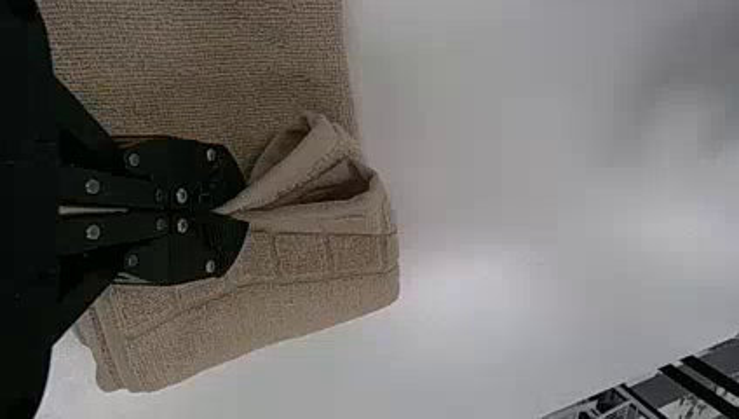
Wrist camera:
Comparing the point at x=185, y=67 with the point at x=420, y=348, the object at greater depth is the point at x=420, y=348.
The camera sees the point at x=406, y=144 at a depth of 26 cm.
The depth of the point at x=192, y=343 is 21 cm.
